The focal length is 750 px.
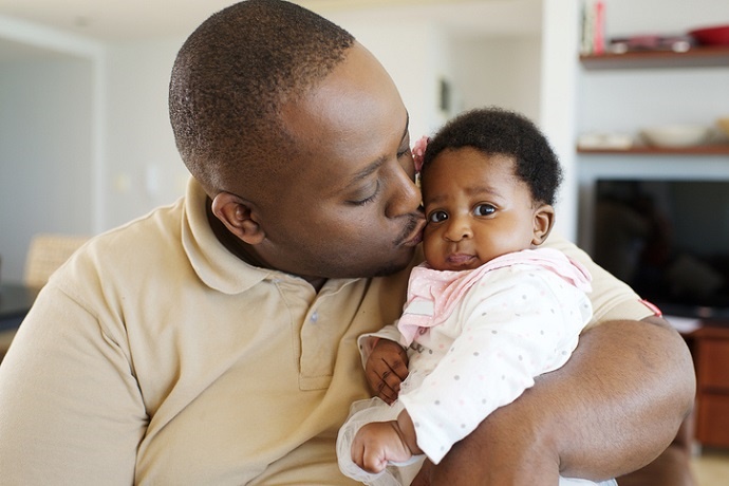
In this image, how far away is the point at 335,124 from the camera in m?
0.94

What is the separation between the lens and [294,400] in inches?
41.1

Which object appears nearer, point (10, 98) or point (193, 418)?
point (193, 418)

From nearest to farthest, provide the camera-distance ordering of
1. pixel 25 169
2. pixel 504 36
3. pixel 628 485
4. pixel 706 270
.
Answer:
pixel 628 485 → pixel 706 270 → pixel 504 36 → pixel 25 169

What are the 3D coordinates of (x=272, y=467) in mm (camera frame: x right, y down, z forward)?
(-125, 304, 1011)

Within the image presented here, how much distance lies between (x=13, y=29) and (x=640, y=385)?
5721mm

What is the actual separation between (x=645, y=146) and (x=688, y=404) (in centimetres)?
313

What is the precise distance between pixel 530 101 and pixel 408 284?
4.63m

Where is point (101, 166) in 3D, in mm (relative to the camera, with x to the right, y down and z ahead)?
(-2248, -656, 6387)

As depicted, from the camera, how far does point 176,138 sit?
1.08 m

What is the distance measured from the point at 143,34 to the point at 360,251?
5.43 m

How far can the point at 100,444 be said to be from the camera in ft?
3.18

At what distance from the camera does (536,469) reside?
82 centimetres

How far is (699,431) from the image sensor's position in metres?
3.61

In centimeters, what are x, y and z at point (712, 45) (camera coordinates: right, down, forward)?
(172, -97, 368)

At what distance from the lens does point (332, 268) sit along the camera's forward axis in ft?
3.53

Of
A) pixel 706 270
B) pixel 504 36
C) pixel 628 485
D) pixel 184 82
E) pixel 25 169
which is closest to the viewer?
pixel 184 82

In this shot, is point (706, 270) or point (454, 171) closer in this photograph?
point (454, 171)

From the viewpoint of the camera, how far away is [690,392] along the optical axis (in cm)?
101

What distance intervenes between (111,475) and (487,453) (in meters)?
0.50

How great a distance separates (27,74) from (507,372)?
22.3 feet

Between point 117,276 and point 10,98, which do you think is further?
point 10,98

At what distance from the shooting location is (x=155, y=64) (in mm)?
6113
